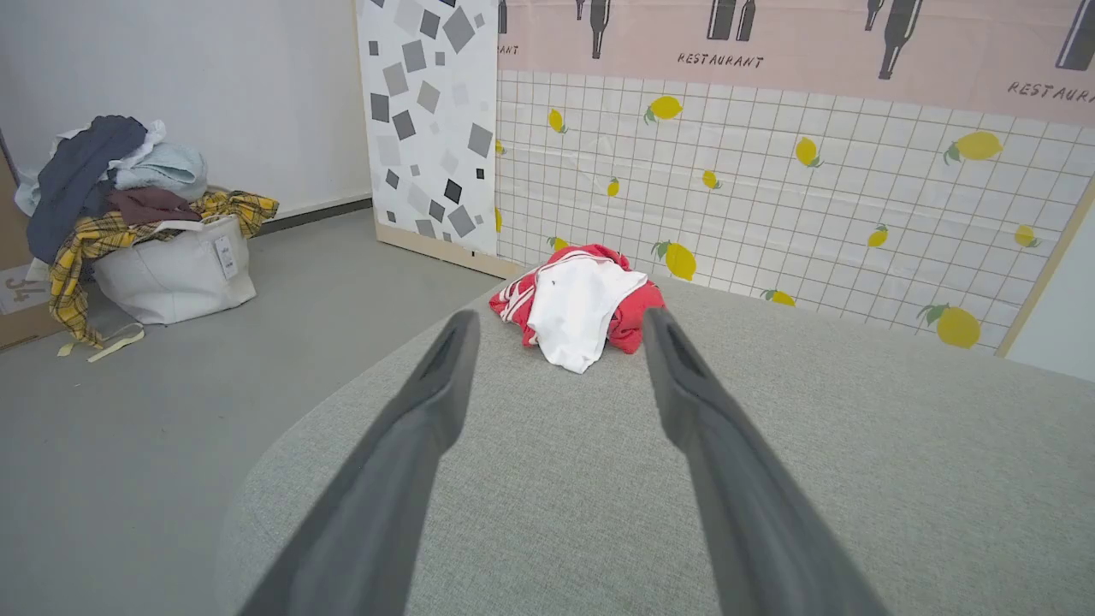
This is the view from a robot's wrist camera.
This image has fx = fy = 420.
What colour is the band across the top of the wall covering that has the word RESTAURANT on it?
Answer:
The band is pink.
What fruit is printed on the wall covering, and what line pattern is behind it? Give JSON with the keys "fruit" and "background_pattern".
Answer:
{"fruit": "lemons", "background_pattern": "grid"}
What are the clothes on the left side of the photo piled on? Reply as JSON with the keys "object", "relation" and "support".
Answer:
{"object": "pile of clothes", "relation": "in and on top of", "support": "white bag-like container"}
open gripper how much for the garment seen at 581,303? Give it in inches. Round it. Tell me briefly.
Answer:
3 in, roughly.
